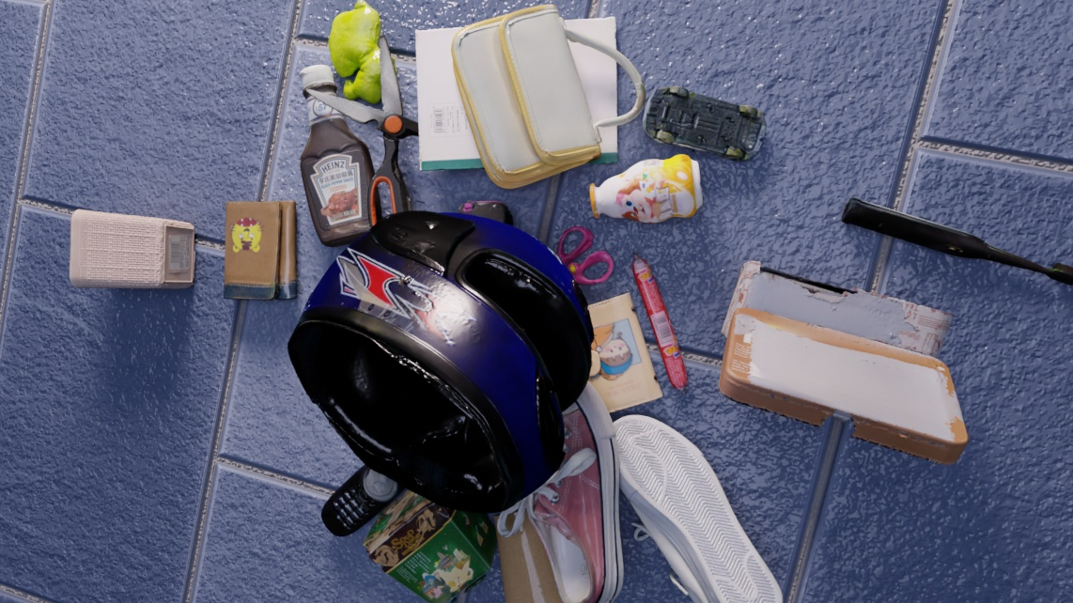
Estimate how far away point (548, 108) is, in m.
0.835
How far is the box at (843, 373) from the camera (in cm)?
73.9
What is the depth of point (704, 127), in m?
0.845
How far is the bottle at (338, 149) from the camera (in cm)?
95.6
